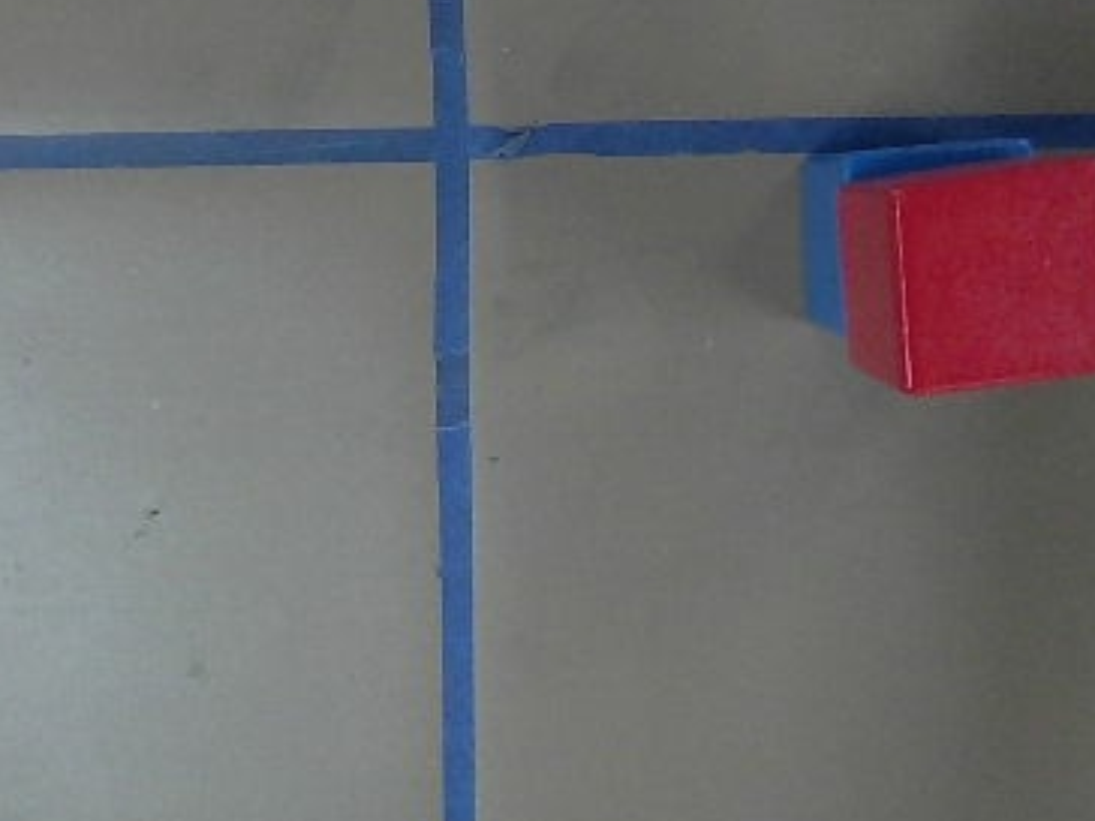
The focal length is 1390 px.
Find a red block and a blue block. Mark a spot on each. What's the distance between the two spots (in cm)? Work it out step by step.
Red block: at (976, 263), depth ≈ 32.0 cm
Blue block: at (828, 172), depth ≈ 37.6 cm
Difference across the image ≈ 3.8 cm
Depth difference = 37.6 - 32.0 = 5.6 cm
Distance = √(difference across the image² + depth difference²) = √(3.8² + 5.6²) = 6.8 cm
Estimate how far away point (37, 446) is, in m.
0.43
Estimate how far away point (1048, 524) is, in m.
0.43
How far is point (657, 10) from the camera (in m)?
0.40
